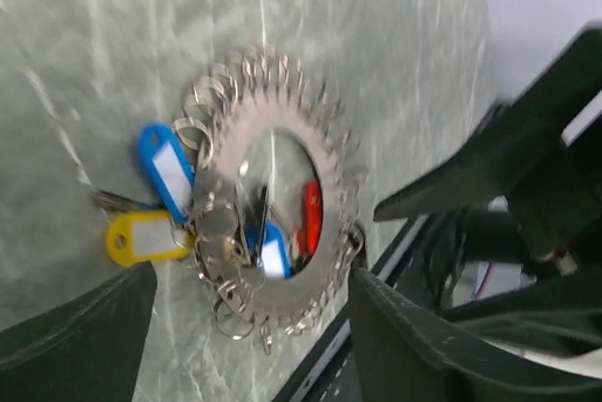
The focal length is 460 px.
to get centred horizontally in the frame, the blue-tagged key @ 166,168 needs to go right.
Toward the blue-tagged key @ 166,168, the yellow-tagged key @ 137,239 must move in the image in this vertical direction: up.
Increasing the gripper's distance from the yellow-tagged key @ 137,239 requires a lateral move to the right.
